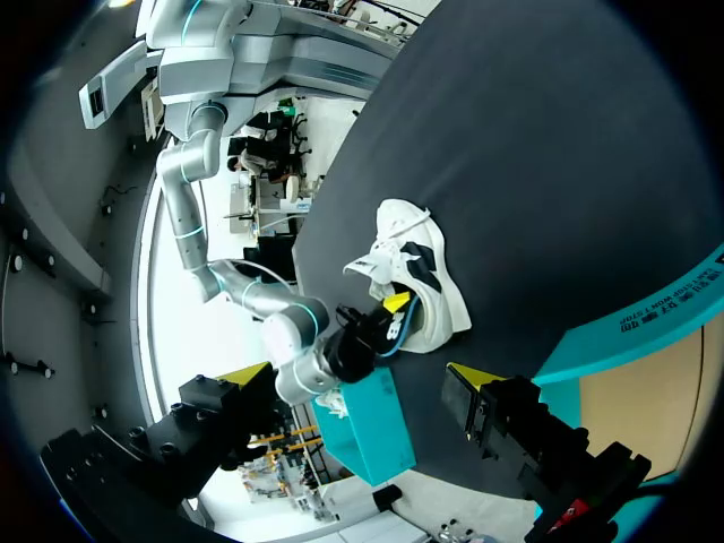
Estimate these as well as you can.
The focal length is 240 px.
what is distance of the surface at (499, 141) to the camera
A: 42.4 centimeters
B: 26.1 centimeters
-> B: 26.1 centimeters
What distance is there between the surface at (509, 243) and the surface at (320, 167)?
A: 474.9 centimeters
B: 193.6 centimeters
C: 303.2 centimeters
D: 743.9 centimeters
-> C: 303.2 centimeters
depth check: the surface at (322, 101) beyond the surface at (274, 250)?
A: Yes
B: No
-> A: Yes
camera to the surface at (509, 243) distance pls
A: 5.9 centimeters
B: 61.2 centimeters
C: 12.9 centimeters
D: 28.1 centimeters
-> D: 28.1 centimeters
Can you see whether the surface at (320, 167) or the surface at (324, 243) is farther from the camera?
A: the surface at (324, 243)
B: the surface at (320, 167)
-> B: the surface at (320, 167)
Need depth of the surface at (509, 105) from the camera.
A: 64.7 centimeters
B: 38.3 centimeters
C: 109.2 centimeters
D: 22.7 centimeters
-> D: 22.7 centimeters
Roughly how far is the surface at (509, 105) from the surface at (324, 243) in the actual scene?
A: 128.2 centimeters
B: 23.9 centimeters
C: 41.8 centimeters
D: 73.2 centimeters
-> D: 73.2 centimeters
